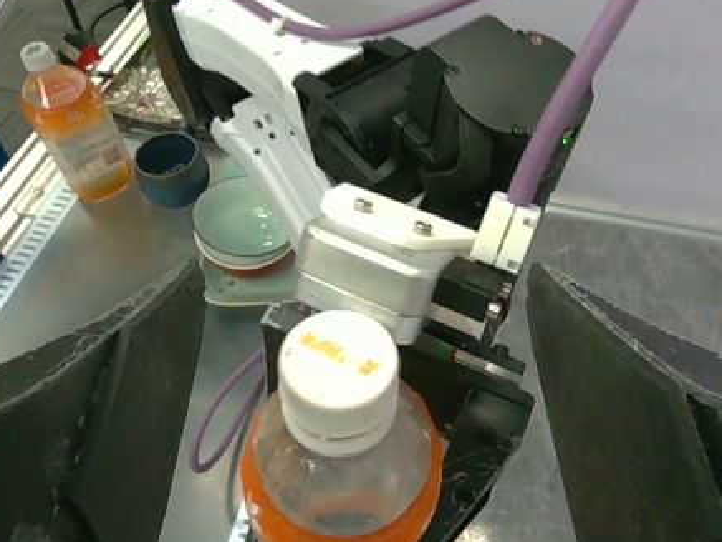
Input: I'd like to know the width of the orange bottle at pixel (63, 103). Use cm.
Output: 7.7
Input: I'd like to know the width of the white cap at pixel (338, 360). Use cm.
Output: 2.8
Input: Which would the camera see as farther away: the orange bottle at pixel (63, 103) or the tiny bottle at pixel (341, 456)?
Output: orange bottle
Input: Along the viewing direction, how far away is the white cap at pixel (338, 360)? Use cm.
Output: 15.7
